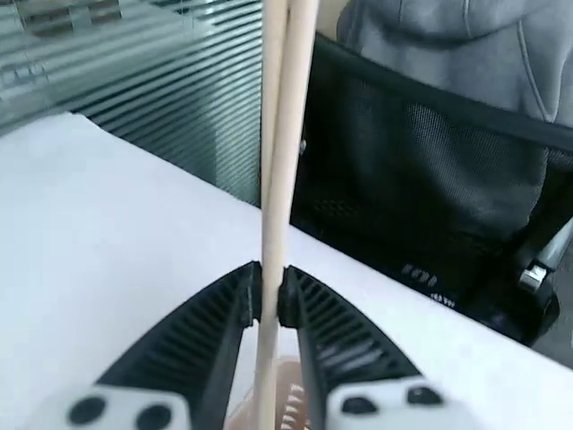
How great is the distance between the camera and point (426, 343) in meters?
0.42

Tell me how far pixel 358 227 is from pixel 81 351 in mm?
534

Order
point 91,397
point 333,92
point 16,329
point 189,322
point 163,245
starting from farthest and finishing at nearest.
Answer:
point 333,92 > point 163,245 > point 16,329 > point 189,322 > point 91,397

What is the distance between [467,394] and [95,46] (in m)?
0.77

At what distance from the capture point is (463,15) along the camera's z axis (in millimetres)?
490

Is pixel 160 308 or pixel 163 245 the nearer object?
pixel 160 308

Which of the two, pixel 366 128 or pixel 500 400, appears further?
pixel 366 128

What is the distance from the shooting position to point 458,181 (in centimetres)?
60.4

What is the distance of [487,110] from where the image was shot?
478 mm

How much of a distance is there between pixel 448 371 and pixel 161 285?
0.31 m

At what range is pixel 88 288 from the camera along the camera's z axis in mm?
421

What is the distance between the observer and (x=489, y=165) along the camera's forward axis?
561 millimetres

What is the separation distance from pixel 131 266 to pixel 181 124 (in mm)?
592

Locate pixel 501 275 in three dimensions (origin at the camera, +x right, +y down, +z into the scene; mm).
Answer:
(371, 108, 730)

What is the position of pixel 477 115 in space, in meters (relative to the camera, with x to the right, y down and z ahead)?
(0.217, -0.119, 0.482)

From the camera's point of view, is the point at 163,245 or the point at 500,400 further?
the point at 163,245

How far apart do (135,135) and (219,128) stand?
11.02 inches

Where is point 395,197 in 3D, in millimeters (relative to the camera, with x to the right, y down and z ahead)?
(171, -31, 690)

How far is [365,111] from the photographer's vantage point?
1.936 feet

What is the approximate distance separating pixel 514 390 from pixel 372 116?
38.3cm

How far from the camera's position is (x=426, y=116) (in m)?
0.54

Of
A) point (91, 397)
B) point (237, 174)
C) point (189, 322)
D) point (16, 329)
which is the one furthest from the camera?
point (237, 174)

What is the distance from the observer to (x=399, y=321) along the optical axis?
43.6 cm
